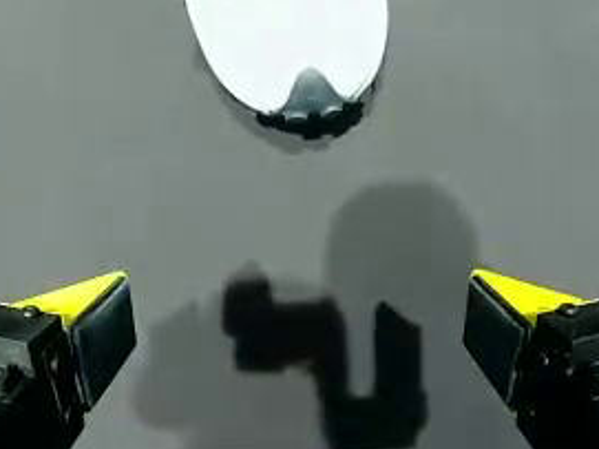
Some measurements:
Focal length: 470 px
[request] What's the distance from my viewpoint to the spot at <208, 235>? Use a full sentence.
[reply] Seen from the camera, the spot at <208, 235> lies at a depth of 23.0 centimetres.
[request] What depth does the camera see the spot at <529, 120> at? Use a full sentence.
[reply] The distance between the lens and the spot at <529, 120> is 23.0 centimetres.
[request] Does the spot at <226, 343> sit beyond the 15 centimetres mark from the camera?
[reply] Yes.
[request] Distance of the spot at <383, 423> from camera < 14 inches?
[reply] Yes.
